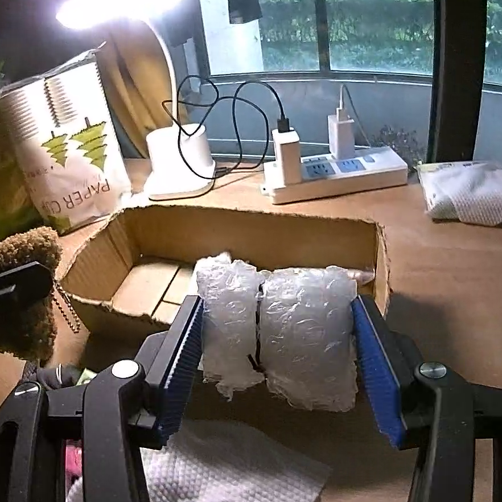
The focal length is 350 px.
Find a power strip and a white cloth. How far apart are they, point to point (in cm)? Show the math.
Power strip: at (375, 168), depth ≈ 44.7 cm
White cloth: at (230, 494), depth ≈ 16.7 cm
Difference in the image plane ≈ 28.4 cm
Depth difference = 44.7 − 16.7 = 28.0 cm
Total distance = √(difference in the image plane² + depth difference²) = √(28.4² + 28.0²) = 39.9 cm
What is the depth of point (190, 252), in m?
0.350
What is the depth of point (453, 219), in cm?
37.9
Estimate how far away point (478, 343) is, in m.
0.241
